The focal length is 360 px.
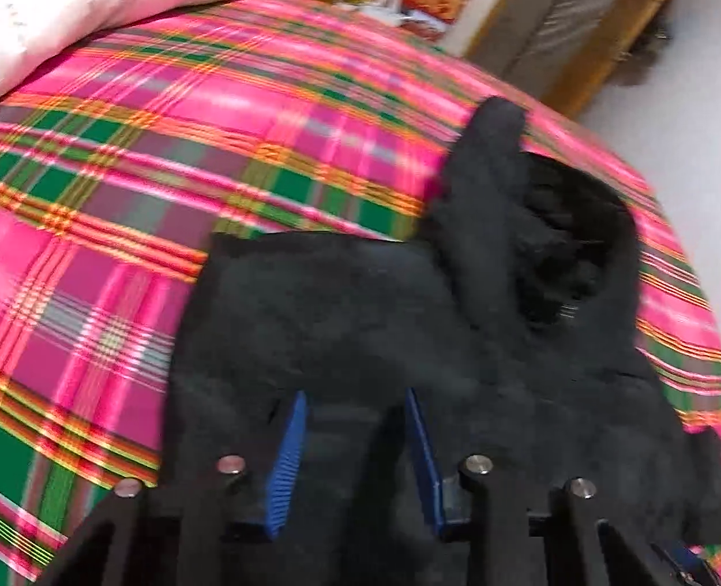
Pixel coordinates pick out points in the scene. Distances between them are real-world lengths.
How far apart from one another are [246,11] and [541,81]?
9.099 feet

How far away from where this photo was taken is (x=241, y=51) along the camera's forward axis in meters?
0.41

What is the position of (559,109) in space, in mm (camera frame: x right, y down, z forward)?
(1351, -1249, 1889)

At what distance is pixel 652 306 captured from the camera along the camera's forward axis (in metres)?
0.45

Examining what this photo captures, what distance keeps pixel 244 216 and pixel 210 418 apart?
0.529ft

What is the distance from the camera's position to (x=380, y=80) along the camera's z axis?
0.49 meters

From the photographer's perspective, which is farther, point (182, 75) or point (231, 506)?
point (182, 75)

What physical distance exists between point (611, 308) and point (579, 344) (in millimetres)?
56

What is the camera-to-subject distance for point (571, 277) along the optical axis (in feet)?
0.91

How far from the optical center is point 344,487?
11.9 centimetres

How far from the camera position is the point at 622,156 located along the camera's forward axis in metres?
1.61

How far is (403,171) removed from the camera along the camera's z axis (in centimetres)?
34.5

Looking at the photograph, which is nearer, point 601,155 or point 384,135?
point 384,135

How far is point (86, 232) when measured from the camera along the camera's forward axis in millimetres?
186

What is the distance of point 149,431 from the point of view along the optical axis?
0.15 m

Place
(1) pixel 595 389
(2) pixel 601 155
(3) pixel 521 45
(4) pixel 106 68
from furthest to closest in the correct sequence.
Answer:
(3) pixel 521 45, (2) pixel 601 155, (4) pixel 106 68, (1) pixel 595 389

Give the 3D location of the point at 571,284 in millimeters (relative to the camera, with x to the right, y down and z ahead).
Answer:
(188, -8, 274)

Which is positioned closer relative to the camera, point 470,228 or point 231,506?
point 231,506

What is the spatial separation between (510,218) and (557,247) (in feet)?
0.15

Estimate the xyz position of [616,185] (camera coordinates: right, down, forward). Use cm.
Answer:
(66.2, -28.3, 70.7)

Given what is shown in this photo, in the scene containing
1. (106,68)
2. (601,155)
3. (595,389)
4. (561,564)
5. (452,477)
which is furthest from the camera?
(601,155)

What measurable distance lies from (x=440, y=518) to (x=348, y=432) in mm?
72

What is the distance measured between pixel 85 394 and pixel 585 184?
473 millimetres
